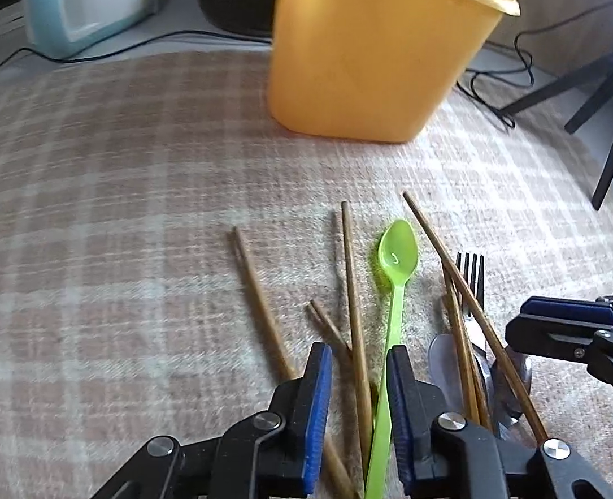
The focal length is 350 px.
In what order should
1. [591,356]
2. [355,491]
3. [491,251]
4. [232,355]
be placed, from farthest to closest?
[491,251], [232,355], [355,491], [591,356]

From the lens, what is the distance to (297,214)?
20.1cm

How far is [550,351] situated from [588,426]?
0.121 meters

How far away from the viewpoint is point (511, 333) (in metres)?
0.139

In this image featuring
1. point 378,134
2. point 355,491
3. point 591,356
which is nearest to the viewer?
point 591,356

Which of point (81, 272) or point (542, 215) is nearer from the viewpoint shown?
point (81, 272)

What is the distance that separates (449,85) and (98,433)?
0.281 metres

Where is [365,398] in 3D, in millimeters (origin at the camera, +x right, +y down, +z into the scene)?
(26, 68, 149)

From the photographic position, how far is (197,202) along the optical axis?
0.636ft

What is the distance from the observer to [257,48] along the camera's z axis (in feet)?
0.936

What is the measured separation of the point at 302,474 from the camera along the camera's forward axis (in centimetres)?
6.5

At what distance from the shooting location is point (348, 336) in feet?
0.559

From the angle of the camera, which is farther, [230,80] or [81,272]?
[230,80]

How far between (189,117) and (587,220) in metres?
0.366

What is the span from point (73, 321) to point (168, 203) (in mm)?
85

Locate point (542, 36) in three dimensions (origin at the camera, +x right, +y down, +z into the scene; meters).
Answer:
(0.373, -0.367, 0.401)

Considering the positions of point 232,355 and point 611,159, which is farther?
point 611,159

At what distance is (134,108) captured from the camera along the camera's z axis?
224 millimetres

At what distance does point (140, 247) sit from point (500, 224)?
0.240m

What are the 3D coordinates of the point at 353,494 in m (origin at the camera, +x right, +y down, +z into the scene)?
(0.017, 0.108, 0.127)

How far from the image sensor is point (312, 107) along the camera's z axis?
0.693 feet

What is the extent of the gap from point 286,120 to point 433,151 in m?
0.116

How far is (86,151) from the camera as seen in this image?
0.199m
